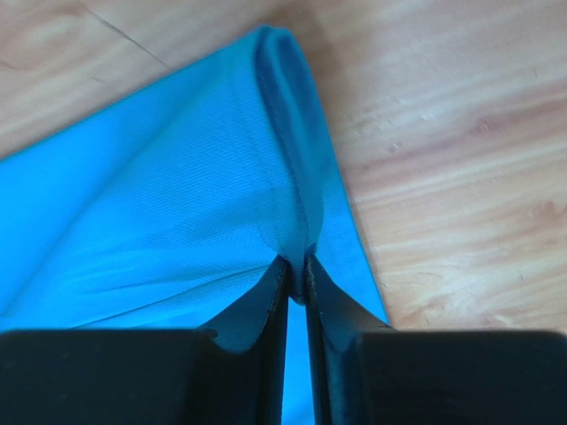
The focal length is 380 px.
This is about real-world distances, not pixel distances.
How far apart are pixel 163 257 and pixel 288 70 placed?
4.72 inches

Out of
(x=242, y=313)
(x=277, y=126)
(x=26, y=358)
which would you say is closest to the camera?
(x=26, y=358)

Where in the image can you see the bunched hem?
[282,133]

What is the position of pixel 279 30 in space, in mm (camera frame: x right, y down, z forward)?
(-1, -71, 148)

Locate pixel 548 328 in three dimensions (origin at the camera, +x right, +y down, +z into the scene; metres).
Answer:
(0.161, 0.071, 0.222)

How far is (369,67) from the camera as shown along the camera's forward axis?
0.15 metres

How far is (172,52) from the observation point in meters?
0.16

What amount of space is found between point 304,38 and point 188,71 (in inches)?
2.00

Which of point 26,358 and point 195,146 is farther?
point 195,146

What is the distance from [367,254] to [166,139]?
4.68 inches

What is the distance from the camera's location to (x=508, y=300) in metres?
0.21

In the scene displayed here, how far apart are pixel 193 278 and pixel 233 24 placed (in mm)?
134

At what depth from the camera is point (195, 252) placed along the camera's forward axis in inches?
8.07

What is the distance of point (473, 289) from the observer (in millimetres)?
213

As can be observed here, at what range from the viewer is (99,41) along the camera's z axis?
16.4cm

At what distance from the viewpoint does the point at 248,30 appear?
15.3 cm

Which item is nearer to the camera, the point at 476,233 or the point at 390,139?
the point at 390,139

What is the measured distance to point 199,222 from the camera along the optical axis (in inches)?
7.54
